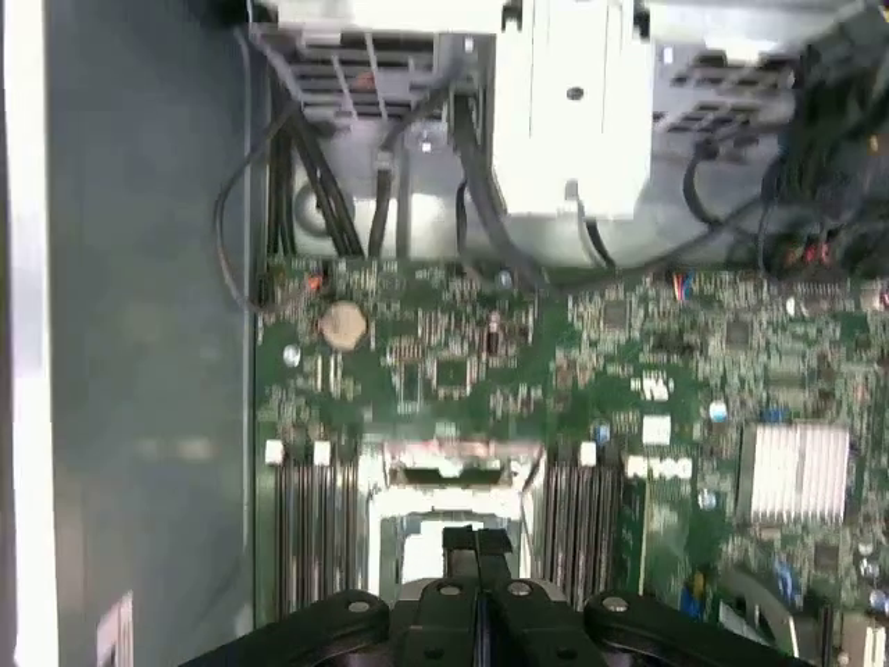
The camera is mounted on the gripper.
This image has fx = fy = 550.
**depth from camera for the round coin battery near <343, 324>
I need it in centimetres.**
24.4

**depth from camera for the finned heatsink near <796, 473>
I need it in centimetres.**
25.0

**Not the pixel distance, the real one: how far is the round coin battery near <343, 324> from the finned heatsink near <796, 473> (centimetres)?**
21.7

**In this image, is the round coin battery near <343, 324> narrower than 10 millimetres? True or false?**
false

